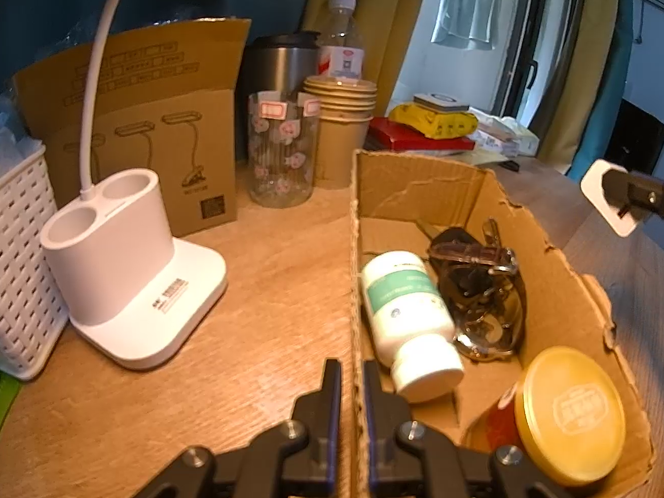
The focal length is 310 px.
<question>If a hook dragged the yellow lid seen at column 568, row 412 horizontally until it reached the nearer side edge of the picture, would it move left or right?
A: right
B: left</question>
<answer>A: right</answer>
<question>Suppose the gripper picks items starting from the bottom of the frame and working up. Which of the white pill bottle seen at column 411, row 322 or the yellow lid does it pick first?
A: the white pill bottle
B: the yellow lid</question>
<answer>B: the yellow lid</answer>
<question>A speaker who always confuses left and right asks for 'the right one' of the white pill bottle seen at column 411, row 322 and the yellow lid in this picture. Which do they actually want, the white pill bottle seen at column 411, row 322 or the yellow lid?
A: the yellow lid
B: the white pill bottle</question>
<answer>B: the white pill bottle</answer>
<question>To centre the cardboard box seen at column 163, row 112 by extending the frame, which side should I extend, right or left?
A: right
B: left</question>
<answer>B: left</answer>
